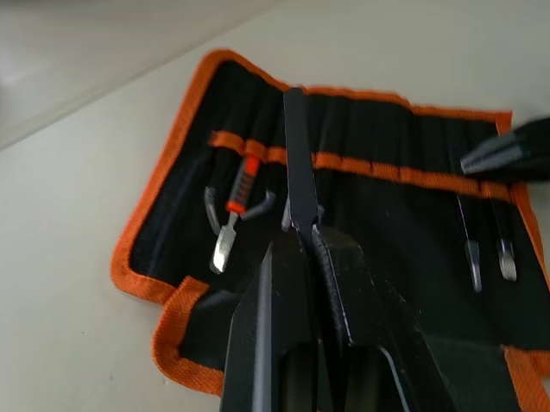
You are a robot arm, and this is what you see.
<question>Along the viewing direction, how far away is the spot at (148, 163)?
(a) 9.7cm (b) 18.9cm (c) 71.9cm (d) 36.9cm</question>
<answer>(b)</answer>
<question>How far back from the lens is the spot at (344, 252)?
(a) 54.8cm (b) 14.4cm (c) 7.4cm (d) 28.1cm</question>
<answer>(c)</answer>
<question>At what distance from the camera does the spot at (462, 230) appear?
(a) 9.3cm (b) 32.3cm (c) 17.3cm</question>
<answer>(c)</answer>
